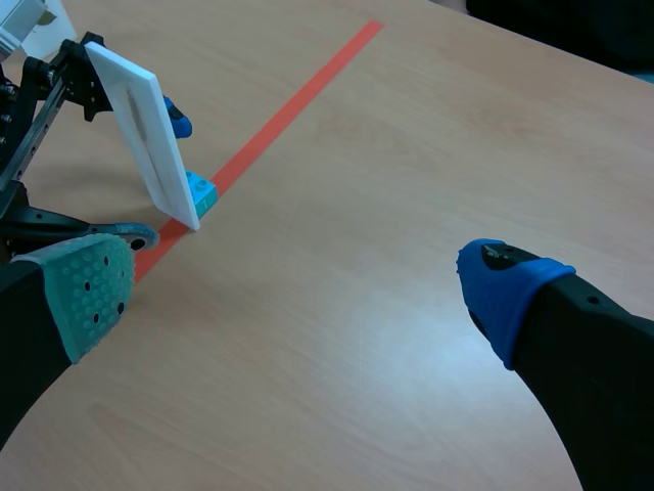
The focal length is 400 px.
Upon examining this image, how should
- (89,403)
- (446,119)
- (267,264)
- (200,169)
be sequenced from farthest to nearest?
1. (446,119)
2. (200,169)
3. (267,264)
4. (89,403)

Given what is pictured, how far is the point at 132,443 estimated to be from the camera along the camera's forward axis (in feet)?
0.847

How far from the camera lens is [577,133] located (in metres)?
0.455

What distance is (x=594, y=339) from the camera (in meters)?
0.069

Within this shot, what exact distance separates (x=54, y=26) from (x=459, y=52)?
1.553 feet

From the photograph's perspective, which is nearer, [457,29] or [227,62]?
[227,62]

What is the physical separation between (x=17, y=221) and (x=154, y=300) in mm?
107

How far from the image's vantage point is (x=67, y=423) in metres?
0.260

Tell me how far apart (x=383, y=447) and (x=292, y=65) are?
40.6 centimetres

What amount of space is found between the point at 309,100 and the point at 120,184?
0.693 ft

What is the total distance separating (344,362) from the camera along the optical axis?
29.9 cm

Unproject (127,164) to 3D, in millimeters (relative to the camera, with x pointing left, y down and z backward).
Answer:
(193, -74, -372)

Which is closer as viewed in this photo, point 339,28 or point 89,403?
point 89,403

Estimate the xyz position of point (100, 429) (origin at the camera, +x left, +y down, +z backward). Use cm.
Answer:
(15.4, 12.2, -26.0)

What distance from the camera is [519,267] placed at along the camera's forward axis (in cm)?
8.7

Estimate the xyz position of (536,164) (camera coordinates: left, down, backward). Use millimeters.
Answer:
(-217, -85, -424)

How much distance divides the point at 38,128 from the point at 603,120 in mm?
559

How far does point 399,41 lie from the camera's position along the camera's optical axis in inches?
20.12

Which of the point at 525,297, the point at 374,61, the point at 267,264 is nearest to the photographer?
the point at 525,297

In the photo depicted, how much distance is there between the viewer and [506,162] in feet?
1.379

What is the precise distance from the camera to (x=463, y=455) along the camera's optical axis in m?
0.276

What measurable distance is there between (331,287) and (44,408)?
0.215 metres

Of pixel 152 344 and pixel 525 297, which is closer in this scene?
pixel 525 297
